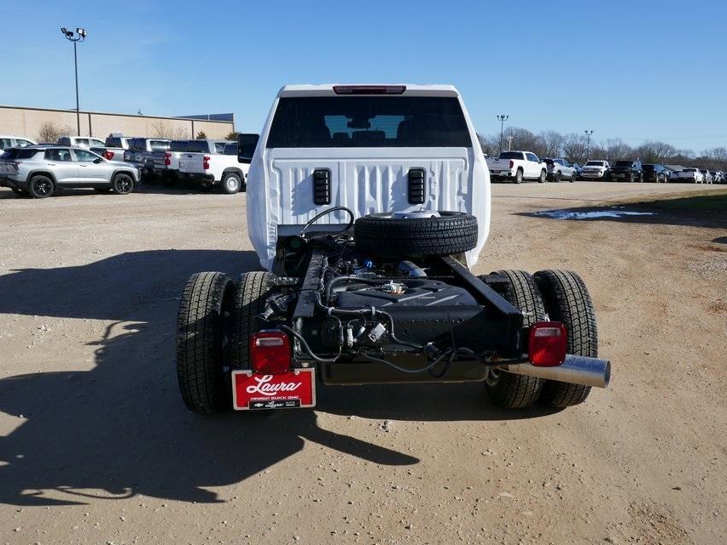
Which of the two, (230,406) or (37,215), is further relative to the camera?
(37,215)

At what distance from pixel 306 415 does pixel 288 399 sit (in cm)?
111

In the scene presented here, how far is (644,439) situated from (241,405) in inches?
96.1

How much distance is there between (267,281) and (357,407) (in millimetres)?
1060

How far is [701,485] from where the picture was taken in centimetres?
329

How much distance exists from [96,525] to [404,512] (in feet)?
4.80

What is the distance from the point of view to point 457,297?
3.50 m

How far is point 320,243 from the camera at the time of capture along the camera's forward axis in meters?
5.12

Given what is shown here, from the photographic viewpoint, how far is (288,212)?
5.40 metres

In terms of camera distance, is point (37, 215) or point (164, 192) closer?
point (37, 215)

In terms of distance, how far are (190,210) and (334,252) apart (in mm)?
12810

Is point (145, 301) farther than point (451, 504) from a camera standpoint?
Yes

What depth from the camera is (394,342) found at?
10.3 feet

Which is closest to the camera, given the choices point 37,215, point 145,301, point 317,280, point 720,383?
point 317,280

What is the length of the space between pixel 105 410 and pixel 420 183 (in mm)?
3068

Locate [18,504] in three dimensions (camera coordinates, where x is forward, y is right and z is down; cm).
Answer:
(315, -172, 116)

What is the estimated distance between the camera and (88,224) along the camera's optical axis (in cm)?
1335

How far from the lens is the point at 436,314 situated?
3184 mm

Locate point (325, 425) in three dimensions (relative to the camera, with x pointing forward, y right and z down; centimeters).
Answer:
(401, -24, 98)

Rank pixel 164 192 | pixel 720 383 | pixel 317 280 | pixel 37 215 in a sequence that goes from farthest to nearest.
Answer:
pixel 164 192 > pixel 37 215 > pixel 720 383 > pixel 317 280

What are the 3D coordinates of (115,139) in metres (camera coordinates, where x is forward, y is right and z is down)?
(31.24, -12.34, -6.59)

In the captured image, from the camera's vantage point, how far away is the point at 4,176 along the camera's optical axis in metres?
19.1

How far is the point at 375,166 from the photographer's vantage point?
5.48 metres
